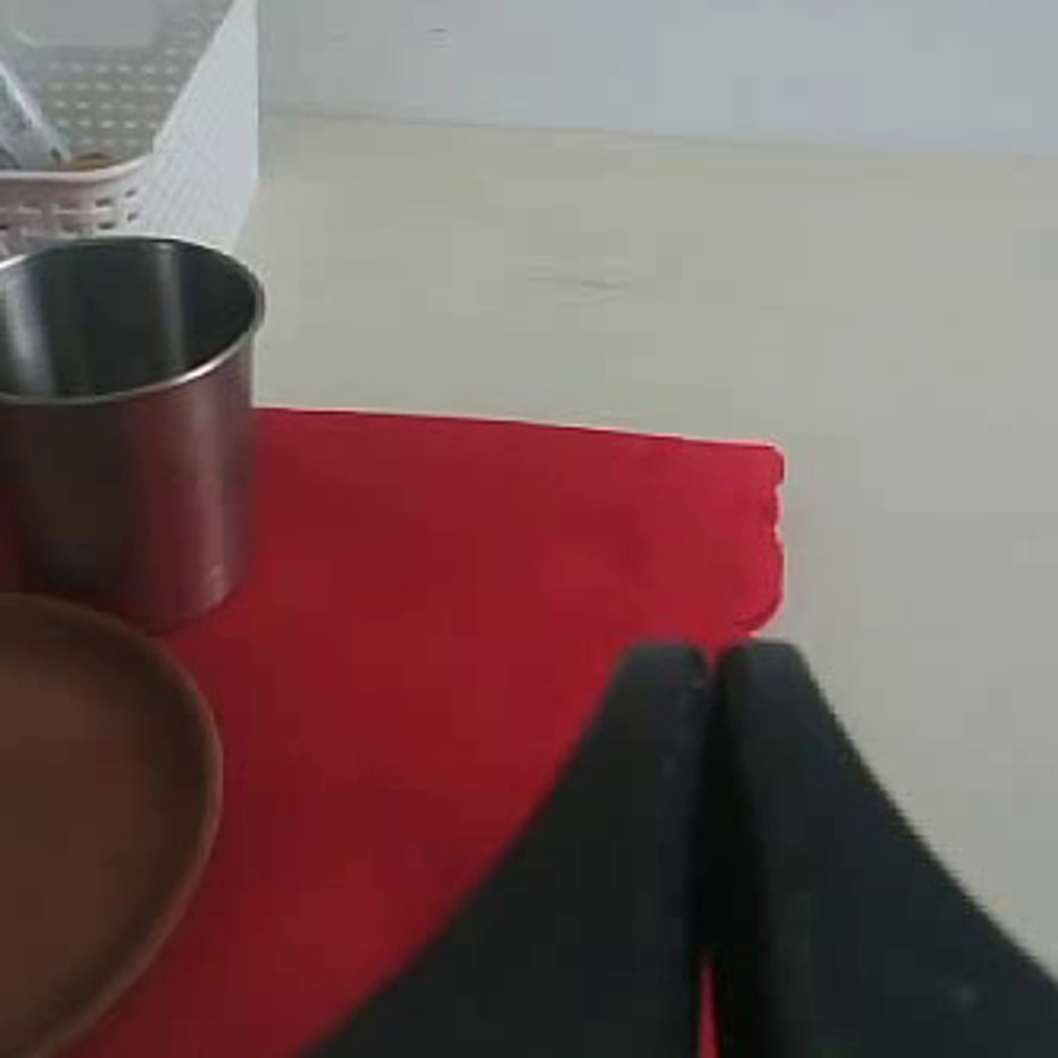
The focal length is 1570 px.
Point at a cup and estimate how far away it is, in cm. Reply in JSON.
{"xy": [94, 358], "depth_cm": 41.3}
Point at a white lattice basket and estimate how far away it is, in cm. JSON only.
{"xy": [129, 33], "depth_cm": 62.4}
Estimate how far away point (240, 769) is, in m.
0.355
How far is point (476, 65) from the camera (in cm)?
68.4
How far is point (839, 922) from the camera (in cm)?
7.9
